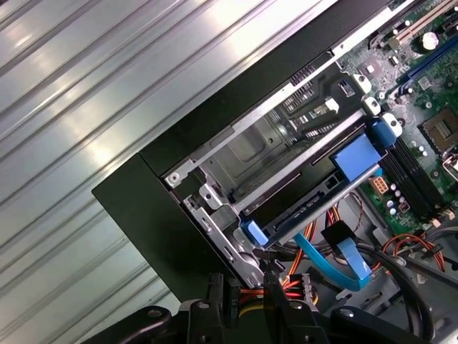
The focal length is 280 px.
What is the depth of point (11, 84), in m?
0.323
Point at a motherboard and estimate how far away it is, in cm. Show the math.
Pixel: (408, 60)
Opposite edges: (398, 18), (398, 233)
Size in the image = 233 - 18 = 215 px
Physical size ≈ 24.6 cm
Depth = focal length * physical size / size in the image = 280 * 24.6 / 215 = 32.0 cm
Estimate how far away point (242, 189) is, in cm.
29.6
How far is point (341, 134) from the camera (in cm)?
18.7
